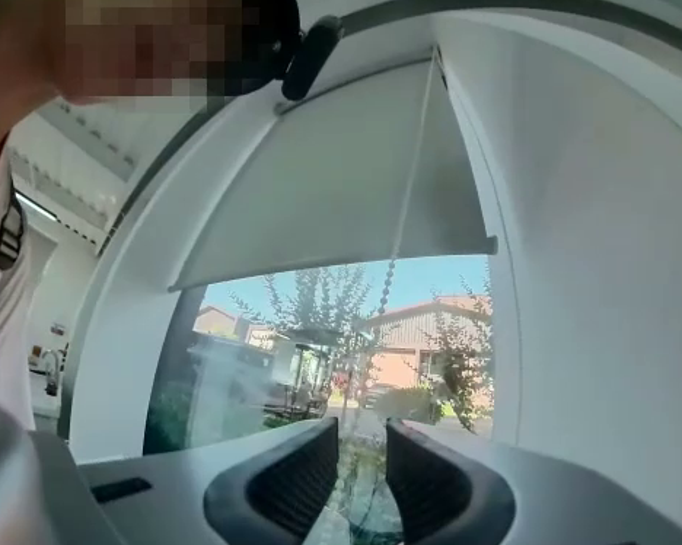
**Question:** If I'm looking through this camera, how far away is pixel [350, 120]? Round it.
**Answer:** The z-distance from the camera to pixel [350, 120] is 54 centimetres.

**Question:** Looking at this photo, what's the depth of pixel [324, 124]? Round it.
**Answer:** The distance between the lens and pixel [324, 124] is 59 centimetres.

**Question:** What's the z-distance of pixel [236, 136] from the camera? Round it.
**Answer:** The distance from the camera to pixel [236, 136] is 73 centimetres.

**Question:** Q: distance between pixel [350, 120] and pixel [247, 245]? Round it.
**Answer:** The distance from pixel [350, 120] to pixel [247, 245] is 42 centimetres.

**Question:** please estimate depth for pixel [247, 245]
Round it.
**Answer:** In this image, the depth of pixel [247, 245] is roughly 43 centimetres.

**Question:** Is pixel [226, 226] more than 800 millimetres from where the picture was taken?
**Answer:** No.

